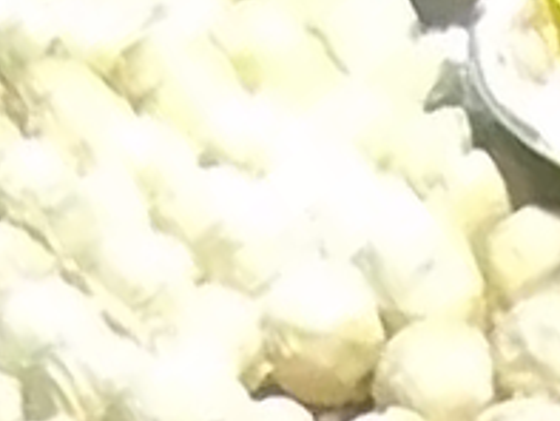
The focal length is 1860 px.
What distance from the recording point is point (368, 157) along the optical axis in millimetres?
800

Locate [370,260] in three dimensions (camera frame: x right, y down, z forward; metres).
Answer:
(0.036, 0.020, 0.732)

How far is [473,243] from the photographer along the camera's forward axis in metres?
0.74

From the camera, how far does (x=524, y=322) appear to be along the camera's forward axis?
680 mm

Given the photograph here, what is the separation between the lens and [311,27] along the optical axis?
0.92 meters

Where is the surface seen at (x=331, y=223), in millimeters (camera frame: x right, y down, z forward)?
(21, 5, 757)

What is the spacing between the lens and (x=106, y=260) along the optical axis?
0.76 m

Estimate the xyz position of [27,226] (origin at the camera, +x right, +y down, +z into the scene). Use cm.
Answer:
(-10.7, 0.7, 78.5)

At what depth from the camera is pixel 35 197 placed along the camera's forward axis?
79.6 centimetres

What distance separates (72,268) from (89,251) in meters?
0.01

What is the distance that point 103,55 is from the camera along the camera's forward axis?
0.89m

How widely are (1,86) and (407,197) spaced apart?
8.71 inches

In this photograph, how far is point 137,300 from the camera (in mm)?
732

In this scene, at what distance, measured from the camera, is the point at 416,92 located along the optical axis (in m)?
0.84
